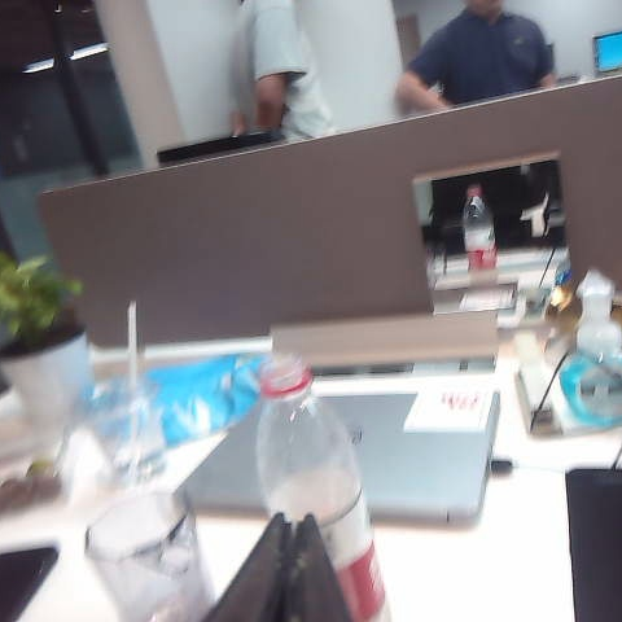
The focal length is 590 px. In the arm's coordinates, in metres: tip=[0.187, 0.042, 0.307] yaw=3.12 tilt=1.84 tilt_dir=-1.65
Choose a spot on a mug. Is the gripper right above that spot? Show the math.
Mug: at (150, 559)
Where the gripper would land: below the image
Error right in the image ≈ -0.169 m
Error up in the image ≈ 0.262 m
Image right, in the arm's axes = (cos(yaw), sin(yaw)) = (cos(3.12), sin(3.12)) = (-1.000, 0.022)
Image up, in the arm's axes = (-sin(yaw), cos(yaw)) = (-0.022, -1.000)
Move = error right × image right + error up × image up = -0.169 × (-1.000, 0.022) + 0.262 × (-0.022, -1.000) = (0.163, -0.266) m
Target = tip + move = (0.187, 0.042) + (0.163, -0.266) = (0.350, -0.224) m
Length of the move = √(0.163² + (-0.266)²) = 0.312 m
Lined up (within 0.02 m)? 0.312 ≥ 0.02, so no
